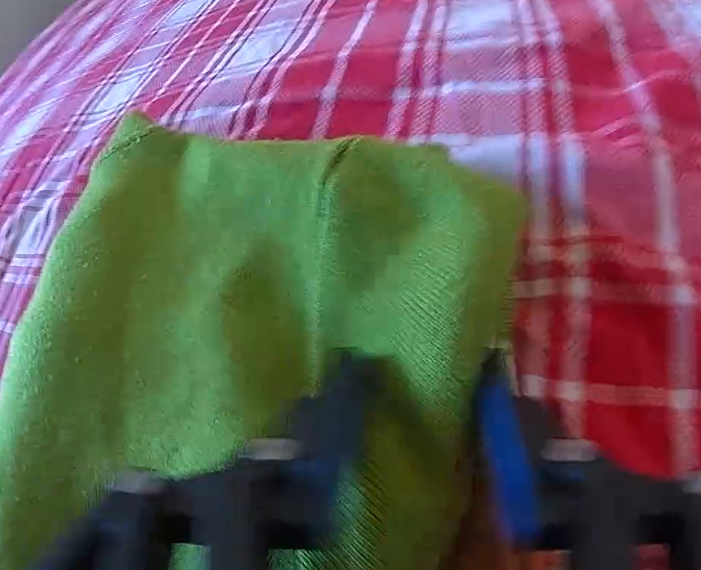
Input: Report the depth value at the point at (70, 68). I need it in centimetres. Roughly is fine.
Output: 49 cm
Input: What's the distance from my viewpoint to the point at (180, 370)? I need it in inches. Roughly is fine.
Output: 5 in
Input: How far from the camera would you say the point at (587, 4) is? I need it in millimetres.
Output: 232 mm
